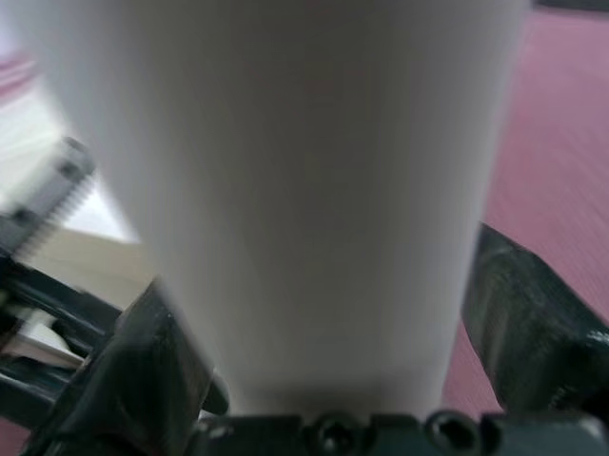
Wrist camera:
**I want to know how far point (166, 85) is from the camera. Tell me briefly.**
Estimated at 4.5 centimeters.

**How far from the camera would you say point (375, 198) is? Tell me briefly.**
Roughly 5.2 centimeters.

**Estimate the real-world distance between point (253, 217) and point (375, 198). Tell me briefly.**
roughly 1.7 centimeters

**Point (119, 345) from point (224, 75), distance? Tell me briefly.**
I get 4.6 centimeters.

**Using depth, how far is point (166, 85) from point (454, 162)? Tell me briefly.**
Estimated: 4.4 centimeters.

